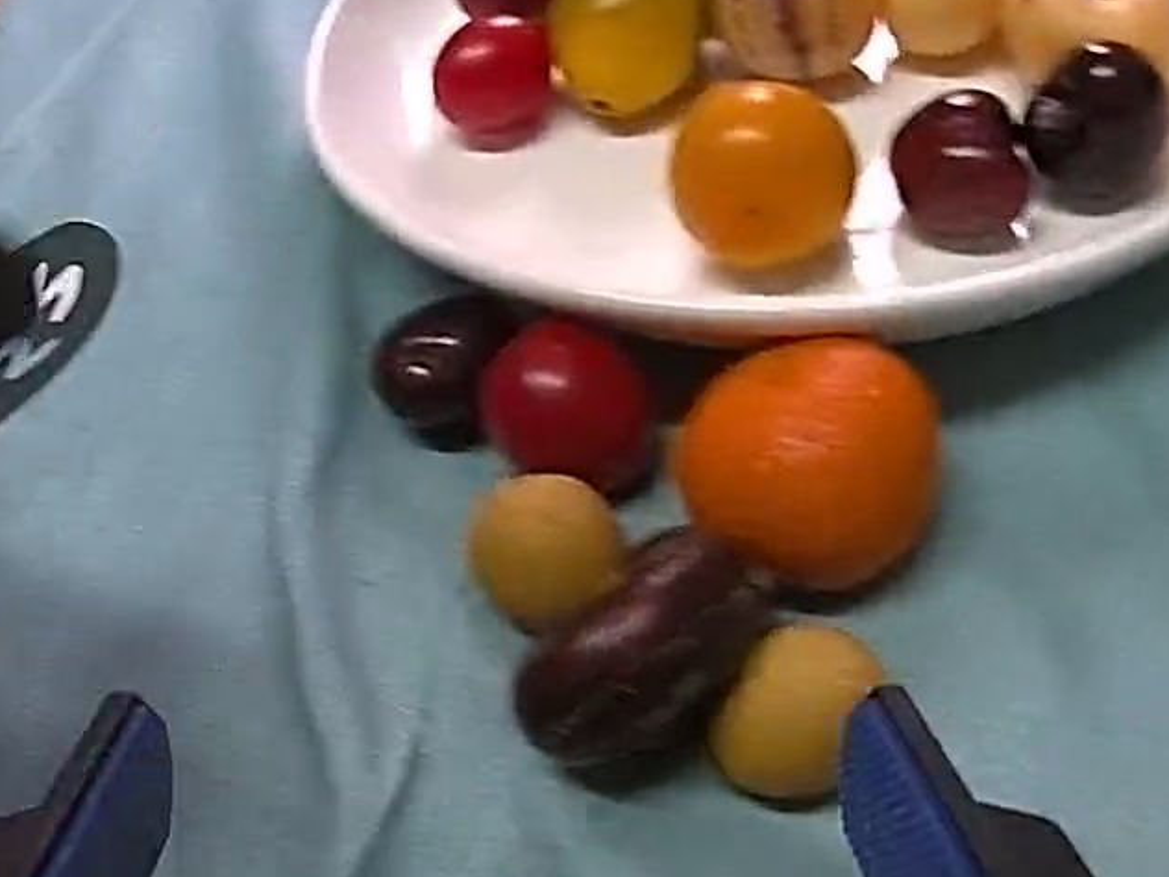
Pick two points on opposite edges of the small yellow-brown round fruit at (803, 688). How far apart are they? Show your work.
Real size ~ 2.8 cm
Opposite edges: (755, 797), (831, 628)
Size in pixels = sqrt((831 - 755)**2 + (797 - 628)**2) = 185 px
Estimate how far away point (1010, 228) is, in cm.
22.2
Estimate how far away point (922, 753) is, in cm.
9.8
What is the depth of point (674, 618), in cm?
15.7
